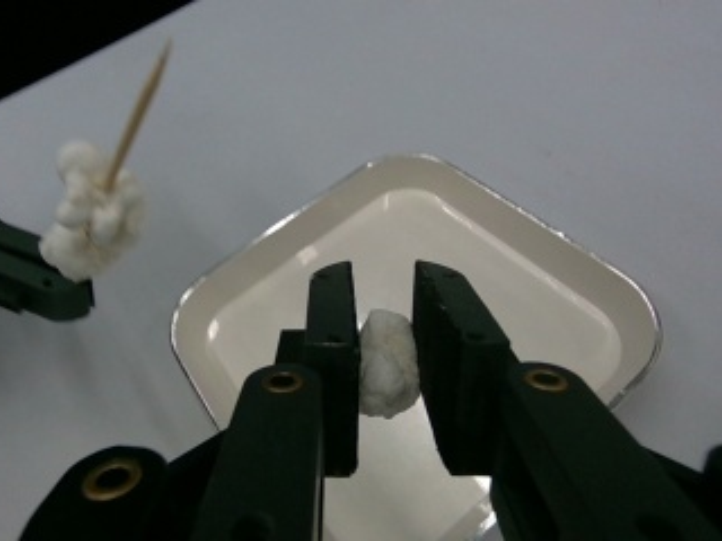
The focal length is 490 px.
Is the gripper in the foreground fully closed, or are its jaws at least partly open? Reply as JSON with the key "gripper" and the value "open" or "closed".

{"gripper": "open"}

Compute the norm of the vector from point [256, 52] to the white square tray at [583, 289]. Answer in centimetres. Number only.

30.3

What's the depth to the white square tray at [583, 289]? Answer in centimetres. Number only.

19.5

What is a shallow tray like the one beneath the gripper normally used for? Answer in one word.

Holding

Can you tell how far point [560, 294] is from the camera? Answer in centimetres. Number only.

20.0

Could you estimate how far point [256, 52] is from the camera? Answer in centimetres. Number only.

37.5

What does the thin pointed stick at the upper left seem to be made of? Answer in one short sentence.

It seems to be made of wood.

